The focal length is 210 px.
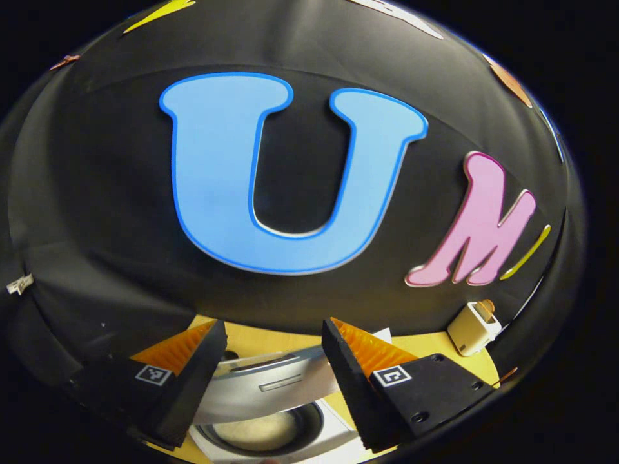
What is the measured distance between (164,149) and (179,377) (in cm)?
28.5

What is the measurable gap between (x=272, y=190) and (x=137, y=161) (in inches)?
8.37

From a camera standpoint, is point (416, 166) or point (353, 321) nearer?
point (416, 166)

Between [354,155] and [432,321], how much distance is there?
0.618m

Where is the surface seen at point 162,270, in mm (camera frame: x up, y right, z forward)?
(-86, -282, 321)

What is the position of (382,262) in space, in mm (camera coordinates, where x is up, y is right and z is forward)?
(-58, 128, 338)

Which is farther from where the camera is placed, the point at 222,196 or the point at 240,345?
the point at 240,345

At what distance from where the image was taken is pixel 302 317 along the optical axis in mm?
442

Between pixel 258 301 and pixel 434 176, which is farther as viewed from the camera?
pixel 258 301

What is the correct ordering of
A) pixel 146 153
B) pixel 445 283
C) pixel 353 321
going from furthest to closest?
pixel 353 321 → pixel 445 283 → pixel 146 153

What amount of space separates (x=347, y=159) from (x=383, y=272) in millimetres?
230

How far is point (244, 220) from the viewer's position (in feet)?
0.886

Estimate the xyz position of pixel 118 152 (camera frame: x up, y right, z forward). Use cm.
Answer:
(14.6, -28.1, 19.0)

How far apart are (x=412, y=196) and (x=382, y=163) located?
0.075 metres

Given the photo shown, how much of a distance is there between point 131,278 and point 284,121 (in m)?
0.473

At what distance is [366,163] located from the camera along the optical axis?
0.244 m

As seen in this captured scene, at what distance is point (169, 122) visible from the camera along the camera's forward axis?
186 mm

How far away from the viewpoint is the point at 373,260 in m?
0.333

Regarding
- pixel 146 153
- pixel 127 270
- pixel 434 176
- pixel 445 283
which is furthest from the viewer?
pixel 445 283

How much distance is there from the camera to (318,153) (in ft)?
0.770

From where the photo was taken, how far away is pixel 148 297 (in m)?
0.375

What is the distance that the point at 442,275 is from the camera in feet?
1.213

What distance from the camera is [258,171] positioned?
24.0cm
